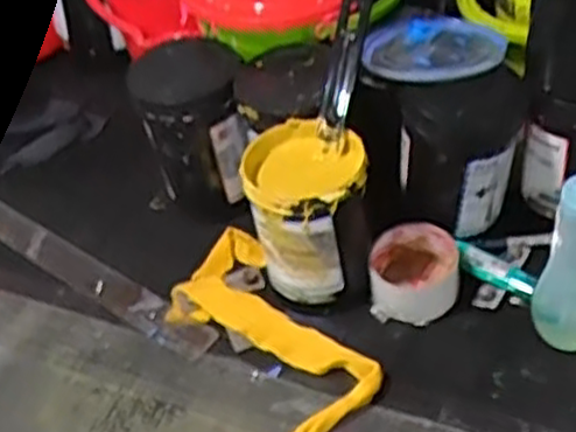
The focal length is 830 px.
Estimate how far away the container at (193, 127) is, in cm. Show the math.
Edge pixels: (183, 38), (197, 213)
True span ≈ 18.1 cm
Span in the image = √((197 − 183)² + (213 − 38)²) = 176 px
Distance = focal length × true span / span in the image = 830 × 18.1 / 176 = 85.4 cm
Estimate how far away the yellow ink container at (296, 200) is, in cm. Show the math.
Edge pixels: (303, 118), (303, 304)
True span ≈ 16.9 cm
Span in the image = 304 − 118 = 186 px
Distance = focal length × true span / span in the image = 830 × 16.9 / 186 = 75.4 cm
